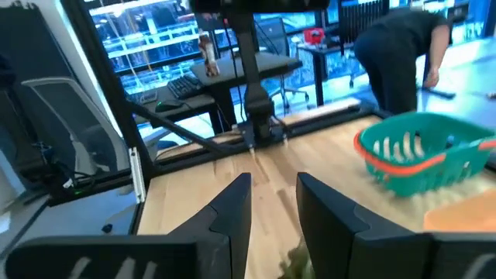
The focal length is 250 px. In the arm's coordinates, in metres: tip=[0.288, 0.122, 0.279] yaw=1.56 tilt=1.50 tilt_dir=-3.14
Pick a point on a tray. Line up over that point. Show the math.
Tray: pixel (465, 215)
Going straight down, the gripper lands: below the picture
Gap right in the picture ≈ 0.264 m
Gap up in the picture ≈ 0.210 m
Picture right, in the arm's axes = (cos(yaw), sin(yaw)) = (cos(1.56), sin(1.56)) = (0.011, 1.000)
Picture up, in the arm's axes = (-sin(yaw), cos(yaw)) = (-1.000, 0.011)
Move = gap right × picture right + gap up × picture up = 0.264 × (0.011, 1.000) + 0.210 × (-1.000, 0.011) = (-0.207, 0.266) m
New position = tip + move = (0.288, 0.122) + (-0.207, 0.266) = (0.081, 0.388) m
Length of the move = √((-0.207)² + 0.266²) = 0.337 m
Lined up before moving (within 0.02 m)? 0.337 ≥ 0.02, so no
